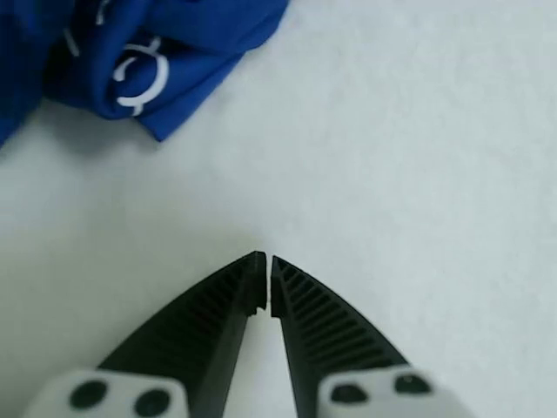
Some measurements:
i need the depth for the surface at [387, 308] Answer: The depth is 0.138 m.
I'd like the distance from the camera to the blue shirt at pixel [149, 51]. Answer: Maybe 0.126 m.
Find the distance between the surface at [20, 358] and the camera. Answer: Looks like 0.130 m.
